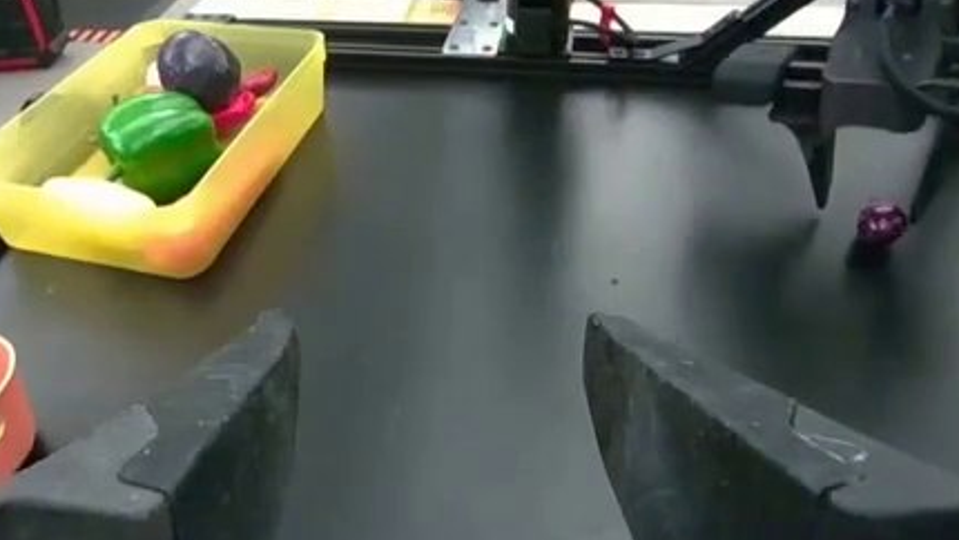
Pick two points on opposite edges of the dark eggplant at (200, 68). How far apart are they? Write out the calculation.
Actual size ≈ 7.0 cm
Endpoints: (158, 47), (240, 88)
Size in pixels = √((240 - 158)² + (88 - 47)²) = 92 px
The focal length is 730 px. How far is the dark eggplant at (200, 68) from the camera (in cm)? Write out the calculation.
Depth = focal length × actual size / size in pixels = 730 × 7.0 / 92 = 55.5 cm
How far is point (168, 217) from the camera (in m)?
0.447
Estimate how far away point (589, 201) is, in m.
0.507
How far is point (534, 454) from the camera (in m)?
0.358
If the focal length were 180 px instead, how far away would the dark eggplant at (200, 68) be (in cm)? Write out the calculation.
Depth = focal length × actual size / size in pixels = 180 × 7.0 / 92 = 13.7 cm
